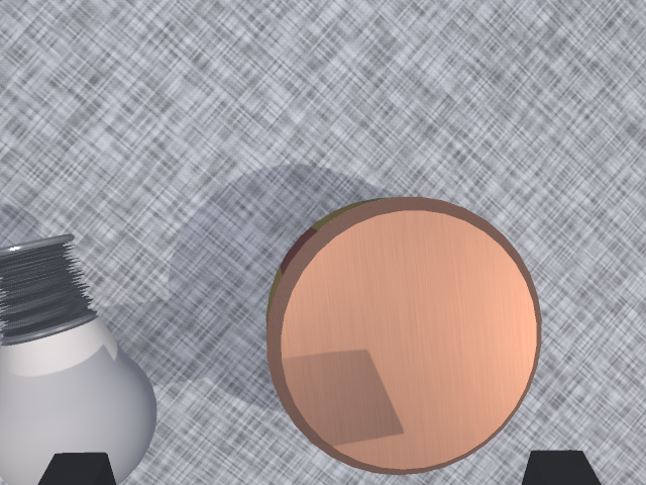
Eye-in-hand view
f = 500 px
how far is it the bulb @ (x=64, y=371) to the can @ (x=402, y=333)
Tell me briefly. About 9 cm.
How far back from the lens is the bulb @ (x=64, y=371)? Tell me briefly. Approximately 13 cm.
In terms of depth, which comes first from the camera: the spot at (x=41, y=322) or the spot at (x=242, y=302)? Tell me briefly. The spot at (x=41, y=322), I think.
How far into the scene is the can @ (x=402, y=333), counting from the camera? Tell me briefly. Roughly 15 cm.
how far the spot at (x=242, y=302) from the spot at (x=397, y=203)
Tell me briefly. Looks like 7 cm.
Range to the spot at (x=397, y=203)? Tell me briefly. Close to 15 cm.
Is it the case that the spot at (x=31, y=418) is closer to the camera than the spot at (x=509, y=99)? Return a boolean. True
